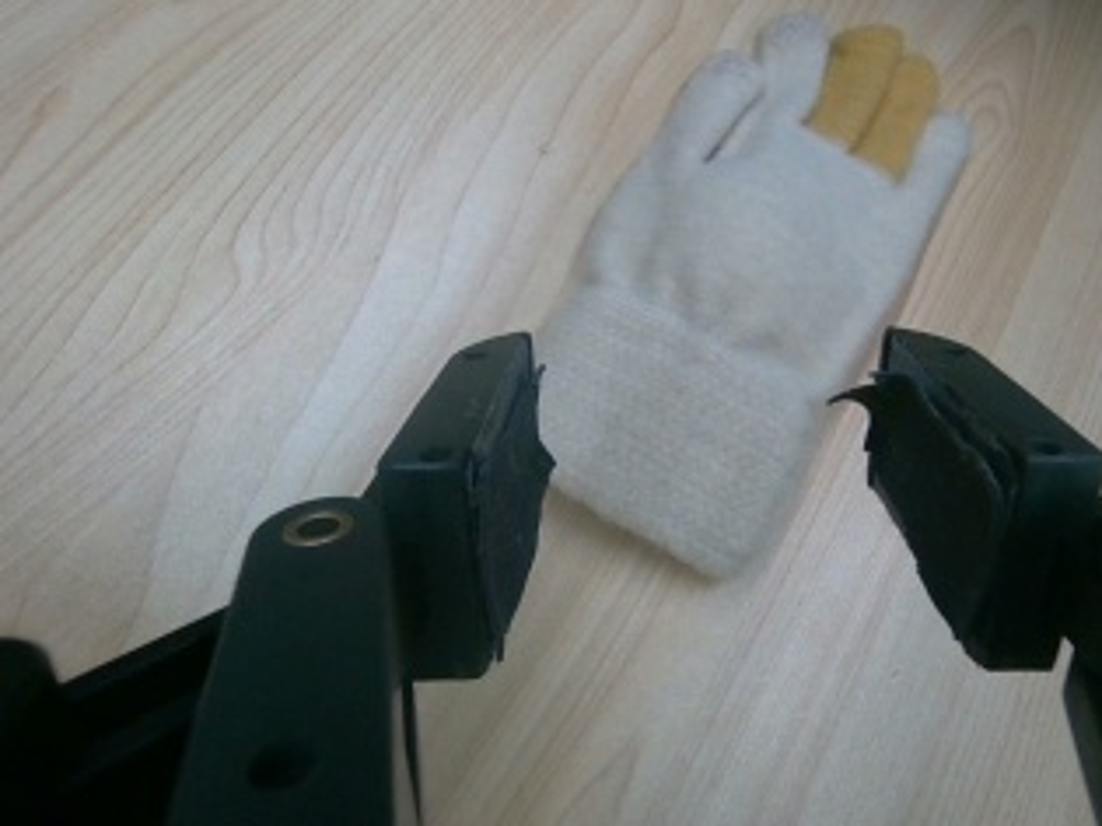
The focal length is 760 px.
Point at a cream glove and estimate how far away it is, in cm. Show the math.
Position in the image: (757, 236)
Edges: (604, 213), (866, 346)
Span in the image = √((866 − 604)² + (346 − 213)²) = 294 px
Actual span ≈ 8.3 cm
Distance from the camera = focal length × actual span ÷ span in the image = 760 × 8.3 ÷ 294 = 21.5 cm
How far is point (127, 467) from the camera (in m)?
0.181
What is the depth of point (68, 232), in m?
0.200
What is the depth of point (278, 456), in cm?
18.8
